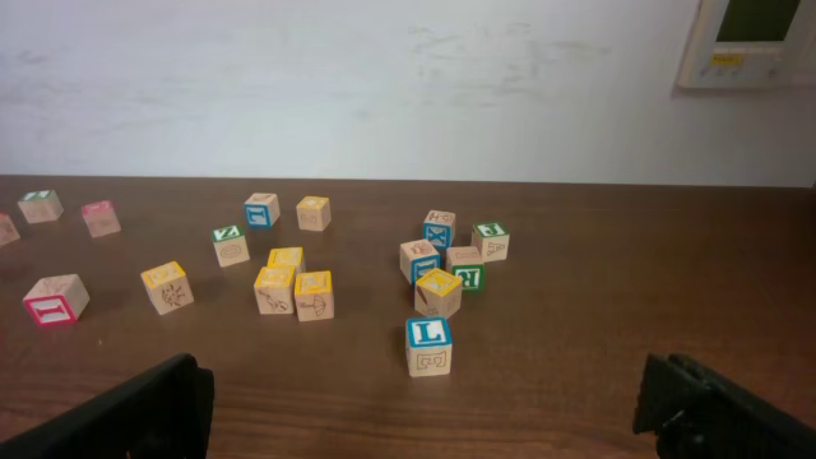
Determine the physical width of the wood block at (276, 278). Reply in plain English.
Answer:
Measured across, the wood block at (276, 278) comes to 32 mm.
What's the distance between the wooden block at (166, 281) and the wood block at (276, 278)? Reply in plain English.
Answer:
Straight-line distance, the wooden block at (166, 281) to the wood block at (276, 278): 97 mm.
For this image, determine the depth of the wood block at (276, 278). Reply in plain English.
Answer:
Relative to the camera, the wood block at (276, 278) sits at a depth of 363 mm.
